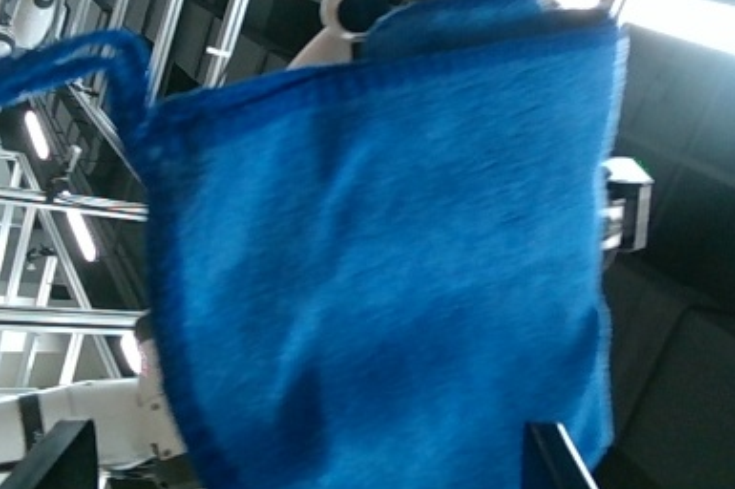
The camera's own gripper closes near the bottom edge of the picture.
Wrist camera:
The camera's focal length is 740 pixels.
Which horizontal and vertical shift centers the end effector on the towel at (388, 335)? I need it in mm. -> right by 18, then up by 27
